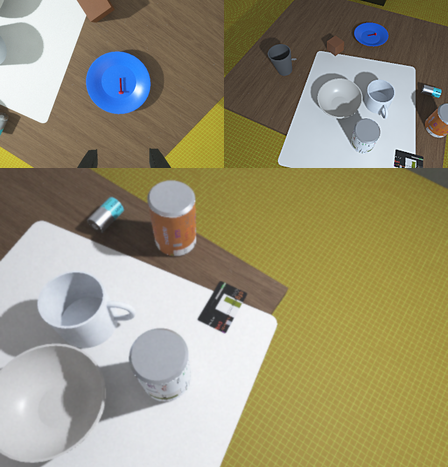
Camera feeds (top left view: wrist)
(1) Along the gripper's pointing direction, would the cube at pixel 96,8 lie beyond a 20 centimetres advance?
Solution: Yes.
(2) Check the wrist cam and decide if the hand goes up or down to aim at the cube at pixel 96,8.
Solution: To be aimed dead at the cube at pixel 96,8, I should move in my camera view up.
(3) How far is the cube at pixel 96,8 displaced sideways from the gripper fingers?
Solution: Lining my fingers up with the cube at pixel 96,8 takes a sideways move of 5.1 centimetres left.
